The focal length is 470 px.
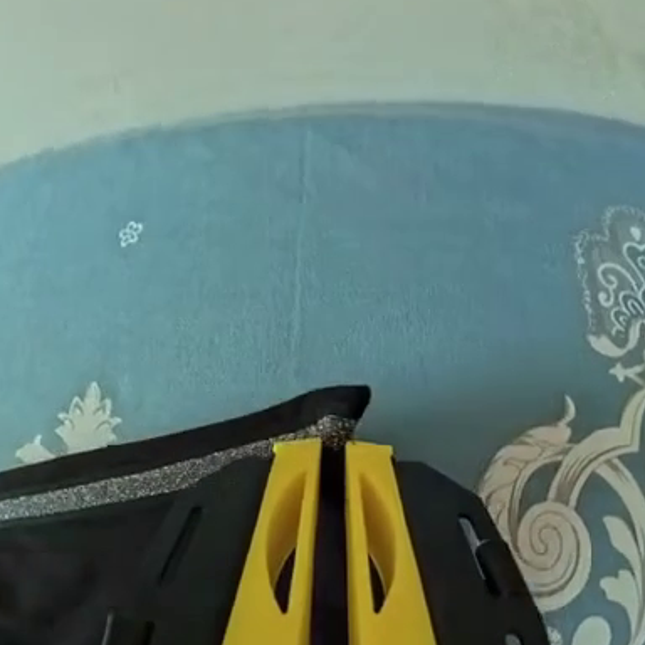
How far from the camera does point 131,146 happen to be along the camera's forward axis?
464 millimetres

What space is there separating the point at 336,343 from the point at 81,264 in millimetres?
248

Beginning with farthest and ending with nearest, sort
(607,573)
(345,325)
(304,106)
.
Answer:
1. (304,106)
2. (345,325)
3. (607,573)

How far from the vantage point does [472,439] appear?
10.32 inches

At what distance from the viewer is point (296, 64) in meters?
0.411

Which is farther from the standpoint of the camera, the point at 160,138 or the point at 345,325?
the point at 160,138

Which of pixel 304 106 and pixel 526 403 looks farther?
pixel 304 106

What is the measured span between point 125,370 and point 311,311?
0.467ft

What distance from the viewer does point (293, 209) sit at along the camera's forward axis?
372 millimetres

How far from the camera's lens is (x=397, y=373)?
291mm

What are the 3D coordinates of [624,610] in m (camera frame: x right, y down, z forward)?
(0.173, 0.148, 0.197)

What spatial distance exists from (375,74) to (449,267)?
20.6 centimetres

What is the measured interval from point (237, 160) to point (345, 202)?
0.115 m

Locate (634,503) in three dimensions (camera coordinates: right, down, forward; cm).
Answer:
(18.5, 9.3, 22.7)

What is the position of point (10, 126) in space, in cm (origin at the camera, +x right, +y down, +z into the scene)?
(-36.4, -26.1, 49.2)

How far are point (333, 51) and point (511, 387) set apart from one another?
317mm

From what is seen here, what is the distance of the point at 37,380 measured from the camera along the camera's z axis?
0.347 meters

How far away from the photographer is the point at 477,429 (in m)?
0.265

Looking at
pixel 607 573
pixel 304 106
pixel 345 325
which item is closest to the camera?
pixel 607 573

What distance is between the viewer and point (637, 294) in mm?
294

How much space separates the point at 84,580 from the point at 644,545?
14.06 inches

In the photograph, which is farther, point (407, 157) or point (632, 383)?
point (407, 157)

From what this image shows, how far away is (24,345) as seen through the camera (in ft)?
1.213
